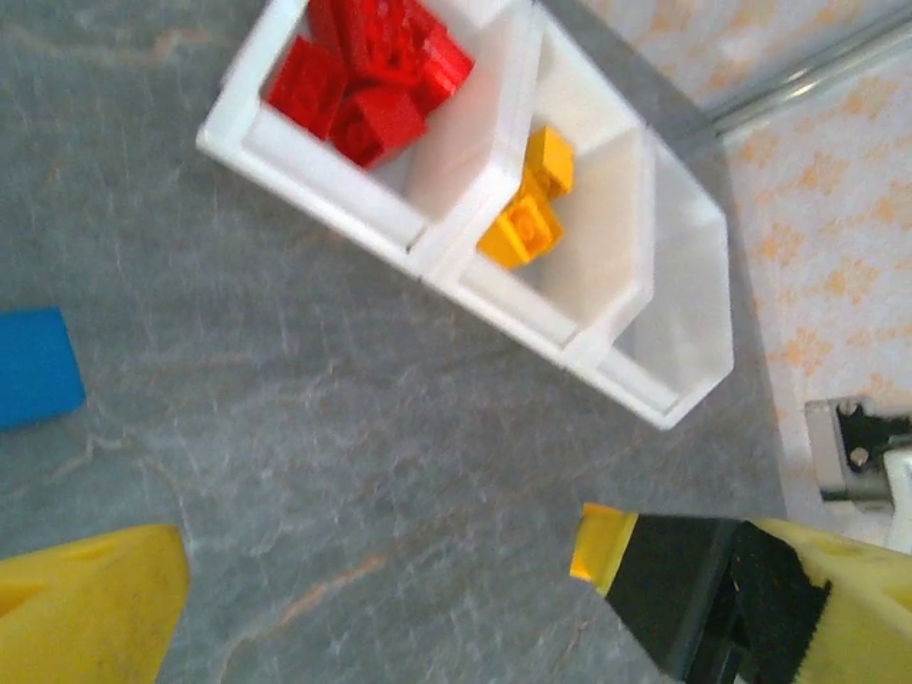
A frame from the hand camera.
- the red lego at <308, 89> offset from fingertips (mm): 74 to the left, then 65 up, then 231 forward
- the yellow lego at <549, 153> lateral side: right
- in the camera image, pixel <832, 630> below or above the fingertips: below
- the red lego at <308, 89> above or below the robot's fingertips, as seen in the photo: above
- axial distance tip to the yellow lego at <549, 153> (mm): 337
